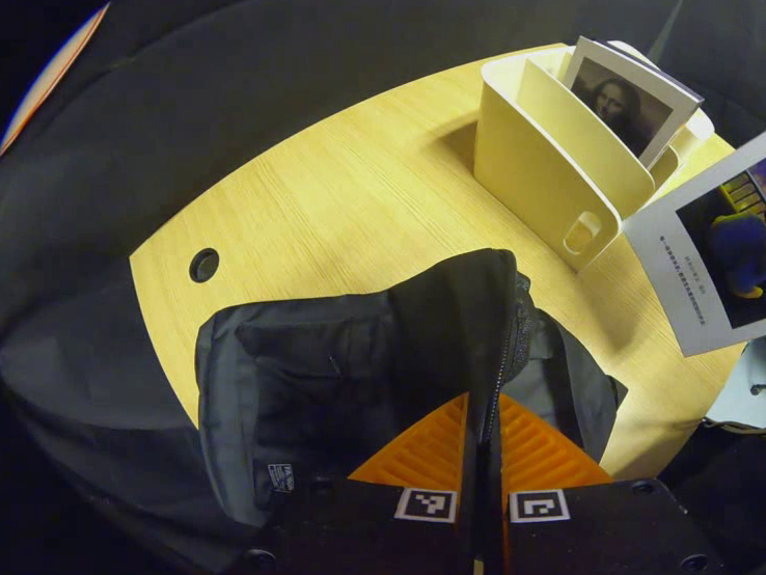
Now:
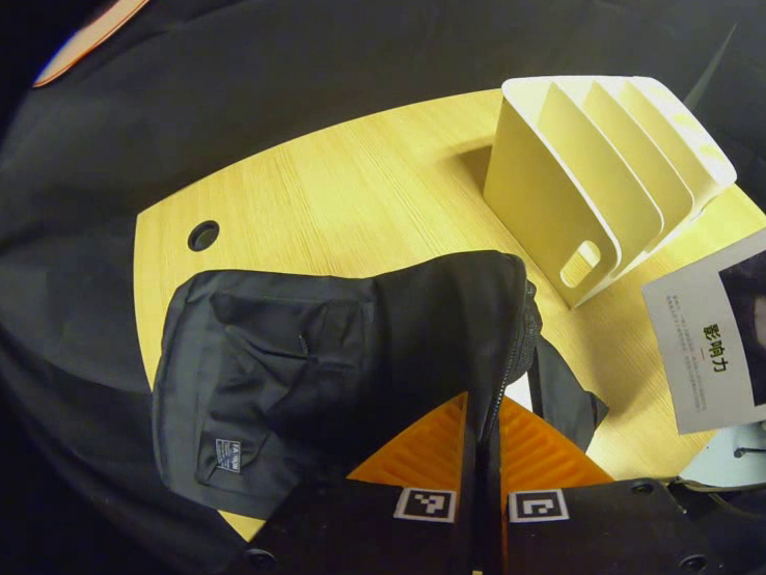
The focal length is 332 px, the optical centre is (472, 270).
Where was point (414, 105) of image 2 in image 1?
[384, 94]
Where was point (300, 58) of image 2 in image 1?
[263, 68]
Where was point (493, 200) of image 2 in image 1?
[485, 179]
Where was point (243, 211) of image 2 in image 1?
[238, 232]
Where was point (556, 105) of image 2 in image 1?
[533, 80]
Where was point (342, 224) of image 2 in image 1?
[342, 226]
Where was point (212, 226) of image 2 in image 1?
[210, 254]
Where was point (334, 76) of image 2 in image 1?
[301, 80]
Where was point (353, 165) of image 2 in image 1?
[338, 165]
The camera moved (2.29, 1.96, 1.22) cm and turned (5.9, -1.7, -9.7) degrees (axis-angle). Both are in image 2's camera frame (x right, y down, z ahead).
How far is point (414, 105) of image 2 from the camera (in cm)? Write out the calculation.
In image 1: (384, 94)
Lens distortion: too large to triangulate
Depth ≈ 57.4 cm
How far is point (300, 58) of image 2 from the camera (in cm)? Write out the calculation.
In image 1: (263, 68)
Lens distortion: too large to triangulate
Depth ≈ 33.2 cm
